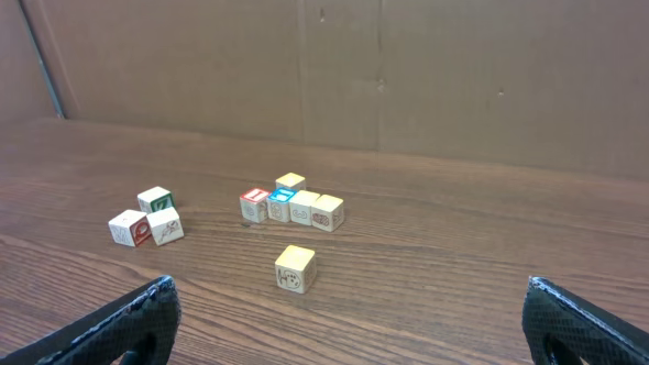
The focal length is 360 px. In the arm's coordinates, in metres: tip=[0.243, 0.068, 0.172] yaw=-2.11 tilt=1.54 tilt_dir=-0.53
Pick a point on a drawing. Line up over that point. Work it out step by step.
Drawing: at (289, 281)
Where the gripper would land: below the picture
Gap right in the picture: about -0.063 m
Gap up in the picture: about 0.189 m
Picture right, in the arm's axes = (cos(yaw), sin(yaw)) = (cos(-2.11), sin(-2.11)) = (-0.513, -0.858)
Picture up, in the arm's axes = (-sin(yaw), cos(yaw)) = (0.858, -0.513)
Move = gap right * picture right + gap up * picture up = -0.063 * (-0.513, -0.858) + 0.189 * (0.858, -0.513) = (0.194, -0.043) m
Target = tip + move = (0.243, 0.068) + (0.194, -0.043) = (0.437, 0.025) m
Length of the move = sqrt(0.194^2 + (-0.043)^2) = 0.199 m
Lined up before the move (within 0.02 m)? 0.199 >= 0.02, so no
